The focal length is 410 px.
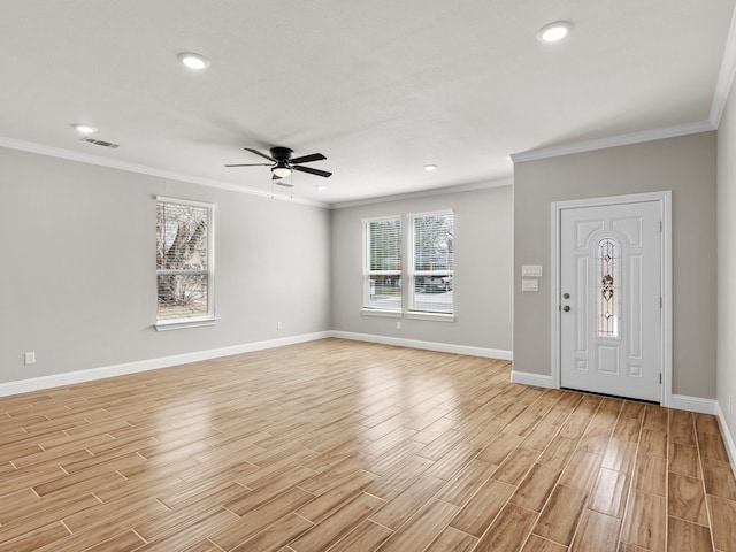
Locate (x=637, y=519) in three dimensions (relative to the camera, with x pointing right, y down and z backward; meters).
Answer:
(1.45, 1.30, -2.19)

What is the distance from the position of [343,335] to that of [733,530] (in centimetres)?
664

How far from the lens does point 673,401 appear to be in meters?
3.98

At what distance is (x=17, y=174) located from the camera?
452 centimetres

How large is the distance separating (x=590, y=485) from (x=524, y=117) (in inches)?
120

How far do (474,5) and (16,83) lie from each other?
3.34 metres

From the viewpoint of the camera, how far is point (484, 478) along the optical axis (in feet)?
8.56

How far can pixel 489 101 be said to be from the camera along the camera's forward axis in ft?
11.3

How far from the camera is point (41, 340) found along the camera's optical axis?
4.66 m

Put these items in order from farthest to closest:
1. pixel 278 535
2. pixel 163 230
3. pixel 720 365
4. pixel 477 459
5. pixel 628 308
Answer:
pixel 163 230, pixel 628 308, pixel 720 365, pixel 477 459, pixel 278 535

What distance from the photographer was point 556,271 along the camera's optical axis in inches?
184

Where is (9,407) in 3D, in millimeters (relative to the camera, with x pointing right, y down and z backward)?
(-3538, 1300, -4039)

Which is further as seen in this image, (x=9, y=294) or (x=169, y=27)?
(x=9, y=294)

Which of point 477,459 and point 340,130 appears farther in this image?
point 340,130

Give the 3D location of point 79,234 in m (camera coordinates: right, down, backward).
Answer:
(-3.49, -0.51, -4.96)

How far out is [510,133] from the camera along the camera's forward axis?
4.22 meters

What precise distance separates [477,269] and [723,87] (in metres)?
3.79

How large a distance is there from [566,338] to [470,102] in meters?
2.81

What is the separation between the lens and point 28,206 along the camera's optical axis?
4.58 meters

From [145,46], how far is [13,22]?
0.66 m

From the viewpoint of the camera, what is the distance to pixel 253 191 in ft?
22.5

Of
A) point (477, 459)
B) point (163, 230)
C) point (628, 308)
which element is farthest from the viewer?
point (163, 230)

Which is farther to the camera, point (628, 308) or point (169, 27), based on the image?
point (628, 308)
